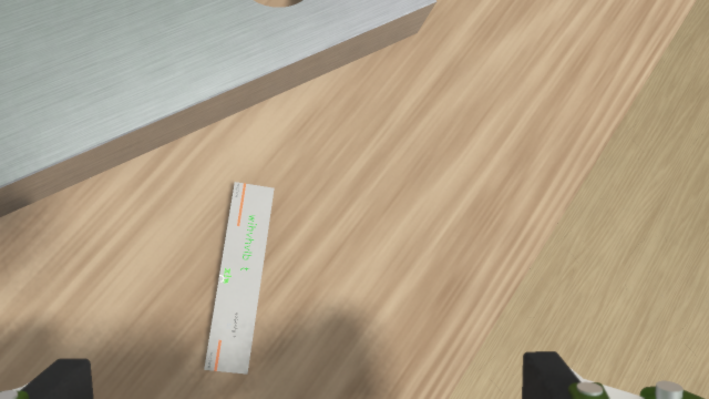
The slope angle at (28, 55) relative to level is 0 deg.
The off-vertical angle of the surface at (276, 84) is 0 deg.
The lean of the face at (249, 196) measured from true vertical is 90 deg.
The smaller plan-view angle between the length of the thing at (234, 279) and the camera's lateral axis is 84 deg.
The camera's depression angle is 72 deg.
